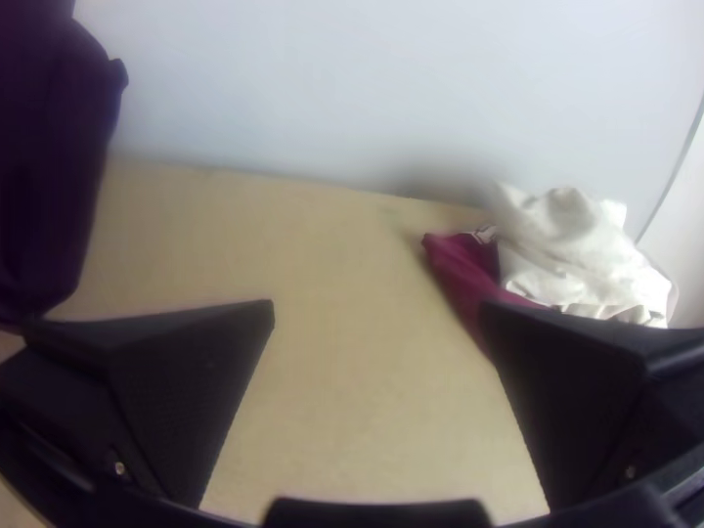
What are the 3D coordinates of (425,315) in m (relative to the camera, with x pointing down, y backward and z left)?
(0.054, -0.339, -0.075)

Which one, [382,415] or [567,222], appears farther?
[567,222]

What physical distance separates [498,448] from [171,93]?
759 millimetres

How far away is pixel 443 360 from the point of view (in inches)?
11.85

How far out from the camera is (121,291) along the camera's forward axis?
1.050 feet

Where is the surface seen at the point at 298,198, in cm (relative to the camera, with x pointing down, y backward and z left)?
(-9.3, -46.9, 7.7)

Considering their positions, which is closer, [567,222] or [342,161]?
[567,222]

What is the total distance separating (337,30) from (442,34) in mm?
166

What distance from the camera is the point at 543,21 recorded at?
1.160 feet

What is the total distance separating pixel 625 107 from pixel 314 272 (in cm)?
60.7

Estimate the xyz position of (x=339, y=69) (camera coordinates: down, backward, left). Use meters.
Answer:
(-0.314, -0.482, 0.025)

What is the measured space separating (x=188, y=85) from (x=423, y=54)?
444 mm

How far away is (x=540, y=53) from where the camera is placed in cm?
39.4

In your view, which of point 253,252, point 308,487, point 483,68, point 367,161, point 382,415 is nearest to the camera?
point 308,487

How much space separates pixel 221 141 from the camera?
1.995 ft

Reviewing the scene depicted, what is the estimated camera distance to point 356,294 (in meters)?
0.354

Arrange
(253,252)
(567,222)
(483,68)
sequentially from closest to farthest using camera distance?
(567,222), (253,252), (483,68)

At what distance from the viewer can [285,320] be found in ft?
1.063

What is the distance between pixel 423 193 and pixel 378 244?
259mm

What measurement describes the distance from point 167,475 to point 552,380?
0.289 ft

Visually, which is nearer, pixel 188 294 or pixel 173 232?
pixel 188 294

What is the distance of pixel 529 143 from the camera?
51.0cm

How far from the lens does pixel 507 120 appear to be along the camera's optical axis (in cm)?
49.0
